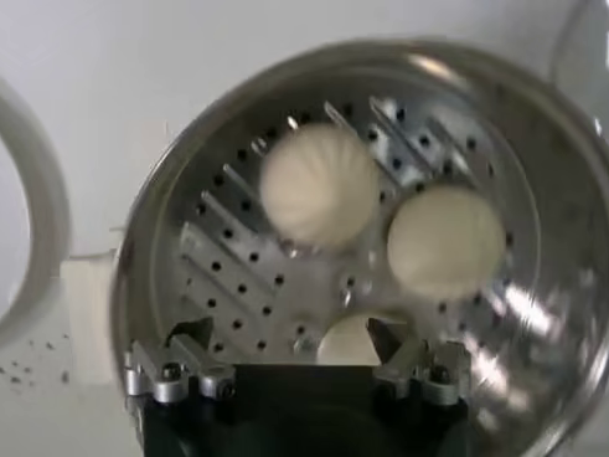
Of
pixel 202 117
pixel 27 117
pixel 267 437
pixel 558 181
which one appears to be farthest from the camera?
pixel 27 117

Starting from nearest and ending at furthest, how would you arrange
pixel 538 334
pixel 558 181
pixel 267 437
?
pixel 267 437 → pixel 558 181 → pixel 538 334

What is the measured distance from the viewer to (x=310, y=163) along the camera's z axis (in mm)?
236

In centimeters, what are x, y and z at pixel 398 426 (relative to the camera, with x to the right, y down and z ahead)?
(3.1, 6.6, 13.8)

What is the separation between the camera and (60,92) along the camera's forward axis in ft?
1.222

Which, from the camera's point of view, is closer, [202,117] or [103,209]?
[202,117]

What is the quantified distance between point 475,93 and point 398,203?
0.268 feet

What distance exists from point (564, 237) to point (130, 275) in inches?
10.84

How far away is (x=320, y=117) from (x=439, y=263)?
121 millimetres

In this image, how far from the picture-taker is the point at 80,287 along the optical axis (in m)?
0.231

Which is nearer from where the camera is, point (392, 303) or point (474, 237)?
point (474, 237)

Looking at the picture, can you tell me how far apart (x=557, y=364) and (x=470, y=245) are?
108mm

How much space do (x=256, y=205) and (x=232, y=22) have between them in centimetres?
20.8

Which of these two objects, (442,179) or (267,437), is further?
(442,179)

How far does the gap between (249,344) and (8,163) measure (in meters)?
0.282

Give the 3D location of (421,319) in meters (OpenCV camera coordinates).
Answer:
(0.086, 0.068, 0.314)

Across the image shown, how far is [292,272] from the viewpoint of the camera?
0.294 meters

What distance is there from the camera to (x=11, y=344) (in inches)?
16.79

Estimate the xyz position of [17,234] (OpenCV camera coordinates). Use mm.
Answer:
(-280, 5, 379)

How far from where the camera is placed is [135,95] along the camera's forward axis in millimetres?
383

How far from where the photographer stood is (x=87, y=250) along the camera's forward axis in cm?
41.2

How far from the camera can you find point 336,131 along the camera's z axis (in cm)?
24.9

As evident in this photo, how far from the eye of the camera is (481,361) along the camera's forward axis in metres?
0.326
